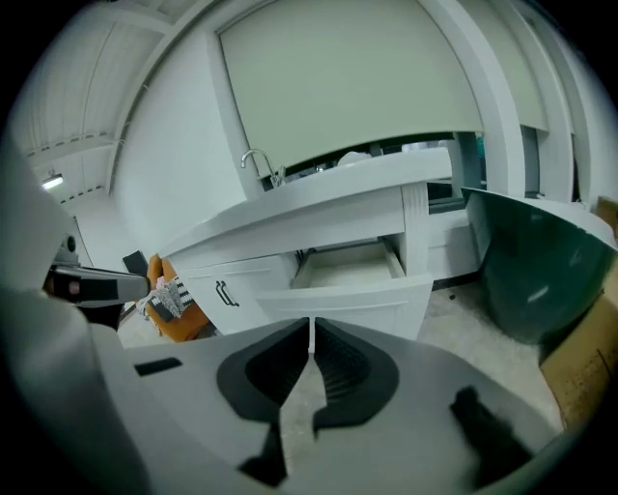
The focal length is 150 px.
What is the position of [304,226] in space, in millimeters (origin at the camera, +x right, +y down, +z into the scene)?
(-14, -42, 310)

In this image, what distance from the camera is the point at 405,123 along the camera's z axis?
23.78 inches

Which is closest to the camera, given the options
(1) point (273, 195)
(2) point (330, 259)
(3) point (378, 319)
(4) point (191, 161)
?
(3) point (378, 319)

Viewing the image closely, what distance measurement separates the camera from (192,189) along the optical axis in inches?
36.32

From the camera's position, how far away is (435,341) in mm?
517

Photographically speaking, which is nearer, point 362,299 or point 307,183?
point 362,299

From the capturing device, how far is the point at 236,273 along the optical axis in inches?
17.27

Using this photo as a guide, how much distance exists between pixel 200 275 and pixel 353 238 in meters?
0.600

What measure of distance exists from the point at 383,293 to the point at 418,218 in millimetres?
168

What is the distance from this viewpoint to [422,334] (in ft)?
1.920

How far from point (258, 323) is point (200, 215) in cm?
99.5

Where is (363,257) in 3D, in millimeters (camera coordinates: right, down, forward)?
(158, 34, 425)

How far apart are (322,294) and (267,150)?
102.6 cm

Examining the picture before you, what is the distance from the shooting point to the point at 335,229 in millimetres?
296

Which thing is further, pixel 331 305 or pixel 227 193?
pixel 227 193

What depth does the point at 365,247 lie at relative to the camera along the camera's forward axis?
0.416 m

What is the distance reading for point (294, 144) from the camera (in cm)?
81.8
